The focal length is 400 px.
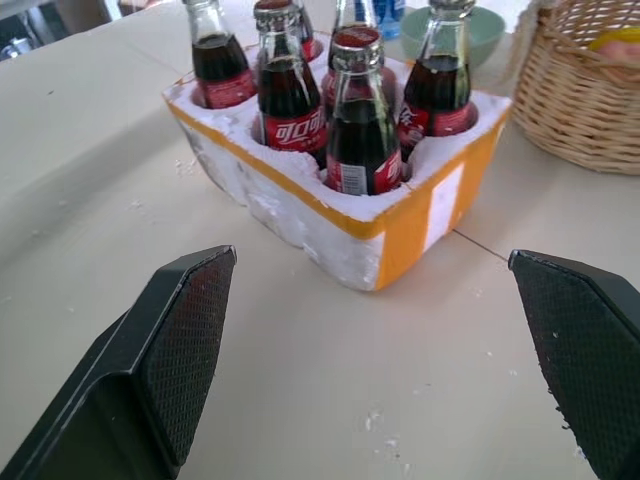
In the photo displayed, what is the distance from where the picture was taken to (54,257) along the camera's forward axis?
0.375 m

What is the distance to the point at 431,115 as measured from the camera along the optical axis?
275 mm

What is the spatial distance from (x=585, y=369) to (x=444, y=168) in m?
0.203

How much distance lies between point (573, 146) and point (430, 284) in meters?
0.203

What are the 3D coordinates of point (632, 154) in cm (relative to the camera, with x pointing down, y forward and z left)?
(-7.8, 35.7, -29.2)

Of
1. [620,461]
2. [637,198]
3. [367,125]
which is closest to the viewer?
[620,461]

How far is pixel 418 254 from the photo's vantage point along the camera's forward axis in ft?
1.034

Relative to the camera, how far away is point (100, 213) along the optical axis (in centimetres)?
41.0

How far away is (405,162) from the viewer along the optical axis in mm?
306

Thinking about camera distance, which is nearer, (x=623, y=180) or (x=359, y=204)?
(x=359, y=204)

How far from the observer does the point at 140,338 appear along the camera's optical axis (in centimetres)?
6.1

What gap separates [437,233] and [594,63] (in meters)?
0.183

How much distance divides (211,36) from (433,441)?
0.337m

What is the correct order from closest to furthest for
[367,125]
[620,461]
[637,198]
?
[620,461] → [367,125] → [637,198]

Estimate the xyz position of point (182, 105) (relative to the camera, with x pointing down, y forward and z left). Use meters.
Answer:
(-0.116, 0.338, 0.115)

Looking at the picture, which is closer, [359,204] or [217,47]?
[359,204]

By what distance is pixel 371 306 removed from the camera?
1.007 ft

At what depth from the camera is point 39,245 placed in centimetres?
38.8

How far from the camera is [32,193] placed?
44.4 centimetres

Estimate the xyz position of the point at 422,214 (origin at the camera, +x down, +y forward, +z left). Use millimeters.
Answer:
(-18, 275, -75)

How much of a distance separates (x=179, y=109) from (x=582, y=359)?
341 mm

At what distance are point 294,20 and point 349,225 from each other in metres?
0.140

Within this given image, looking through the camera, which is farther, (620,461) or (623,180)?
(623,180)
